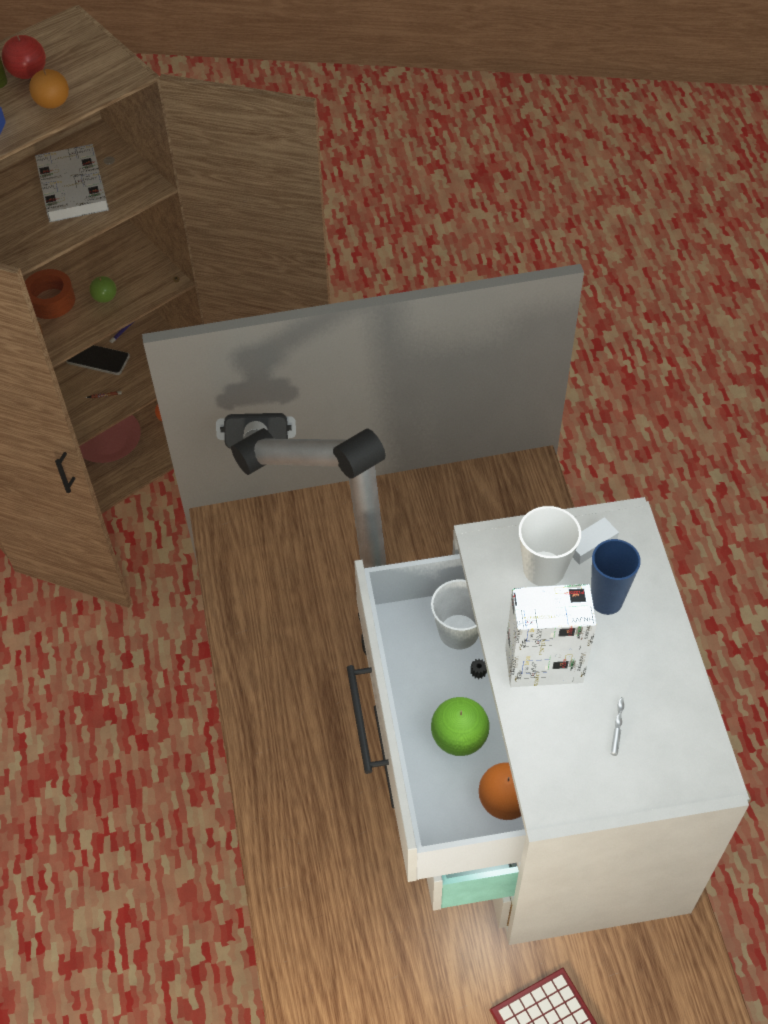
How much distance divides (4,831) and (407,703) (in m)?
1.416

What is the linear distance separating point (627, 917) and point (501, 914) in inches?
7.97

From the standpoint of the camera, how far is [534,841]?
1742 millimetres

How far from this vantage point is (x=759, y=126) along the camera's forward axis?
4.312 metres

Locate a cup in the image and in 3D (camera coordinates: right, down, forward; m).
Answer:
(454,615), at (0.108, 0.159, 2.086)

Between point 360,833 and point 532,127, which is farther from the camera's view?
point 532,127

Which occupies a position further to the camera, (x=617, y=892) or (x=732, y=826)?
(x=617, y=892)

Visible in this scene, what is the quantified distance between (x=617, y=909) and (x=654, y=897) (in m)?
0.060

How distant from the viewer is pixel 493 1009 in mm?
2036

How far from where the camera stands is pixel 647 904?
205.0 centimetres

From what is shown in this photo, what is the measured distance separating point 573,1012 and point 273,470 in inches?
42.60

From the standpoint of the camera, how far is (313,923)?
2.127 m

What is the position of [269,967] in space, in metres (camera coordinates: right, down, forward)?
(-0.176, 0.700, 2.090)

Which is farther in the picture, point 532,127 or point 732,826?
point 532,127

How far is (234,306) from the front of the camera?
125.68 inches

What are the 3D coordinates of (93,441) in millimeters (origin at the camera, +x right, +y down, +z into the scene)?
(-775, -188, 3628)

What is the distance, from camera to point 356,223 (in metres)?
4.094

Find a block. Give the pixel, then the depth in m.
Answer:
(594, 538), 1.973 m

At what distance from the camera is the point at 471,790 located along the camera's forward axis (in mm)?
1929
